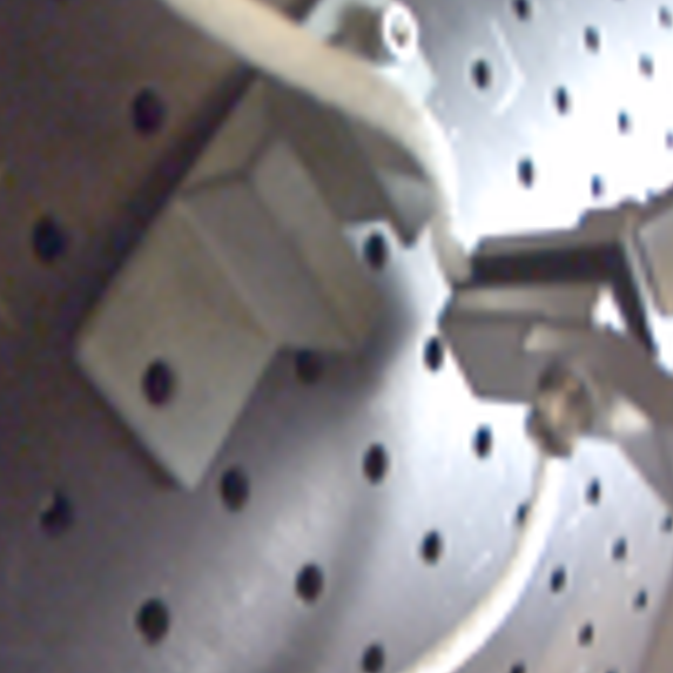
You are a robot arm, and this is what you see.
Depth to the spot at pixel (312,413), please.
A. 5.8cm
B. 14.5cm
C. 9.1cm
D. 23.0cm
B
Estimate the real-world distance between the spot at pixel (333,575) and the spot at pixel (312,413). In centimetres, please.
2.8cm.
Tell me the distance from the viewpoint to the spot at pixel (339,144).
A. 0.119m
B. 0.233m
A
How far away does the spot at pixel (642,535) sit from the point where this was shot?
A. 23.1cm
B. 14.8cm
A
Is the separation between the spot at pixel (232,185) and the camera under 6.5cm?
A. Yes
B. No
B
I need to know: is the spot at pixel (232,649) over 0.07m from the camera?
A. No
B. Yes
B
